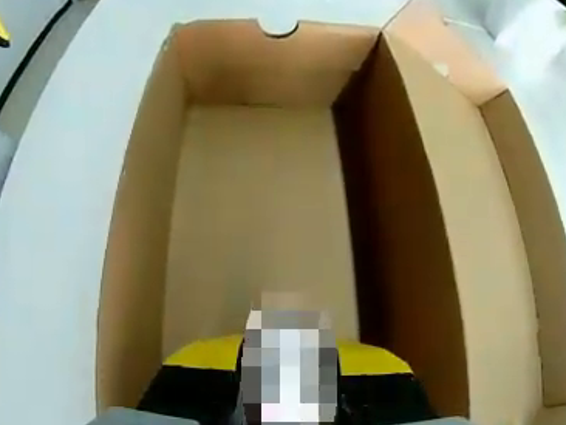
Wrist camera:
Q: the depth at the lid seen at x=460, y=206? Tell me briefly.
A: That's 0.157 m.
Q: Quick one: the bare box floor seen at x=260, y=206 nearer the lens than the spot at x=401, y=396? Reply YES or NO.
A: NO
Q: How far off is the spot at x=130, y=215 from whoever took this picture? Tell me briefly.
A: Roughly 0.150 m from the viewpoint.
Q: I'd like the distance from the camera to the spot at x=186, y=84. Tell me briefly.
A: Its depth is about 0.242 m.
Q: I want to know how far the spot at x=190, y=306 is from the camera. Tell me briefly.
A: I'd say 0.203 m.
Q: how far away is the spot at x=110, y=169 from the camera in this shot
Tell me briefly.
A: Its depth is about 0.244 m.
